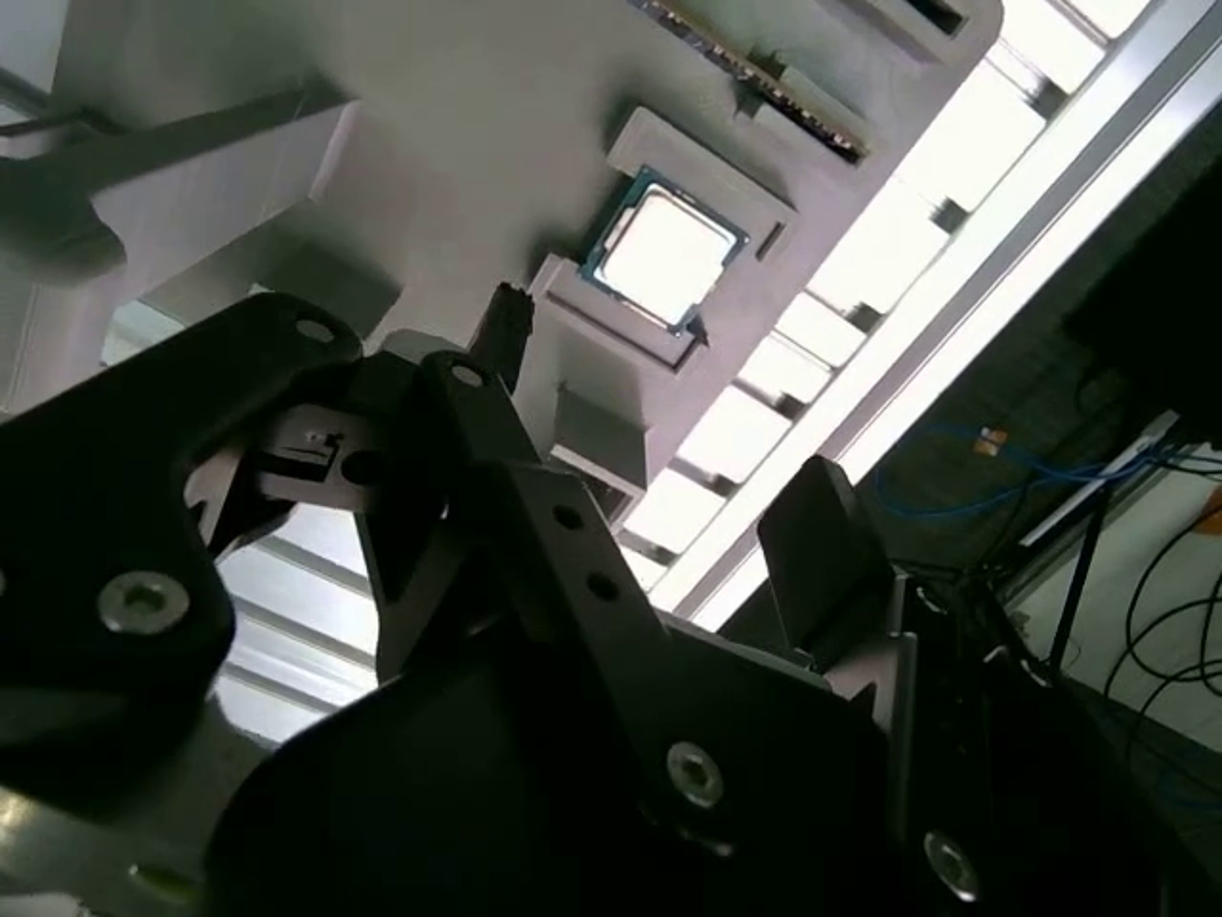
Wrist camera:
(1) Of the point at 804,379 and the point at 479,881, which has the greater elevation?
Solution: the point at 479,881
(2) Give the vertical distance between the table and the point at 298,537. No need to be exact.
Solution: 0 cm
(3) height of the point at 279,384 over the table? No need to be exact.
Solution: 15 cm
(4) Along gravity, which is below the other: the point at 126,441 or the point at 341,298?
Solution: the point at 341,298
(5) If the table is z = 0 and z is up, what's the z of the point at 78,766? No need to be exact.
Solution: 20 cm
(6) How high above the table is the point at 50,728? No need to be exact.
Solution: 20 cm
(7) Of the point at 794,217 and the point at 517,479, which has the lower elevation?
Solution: the point at 794,217
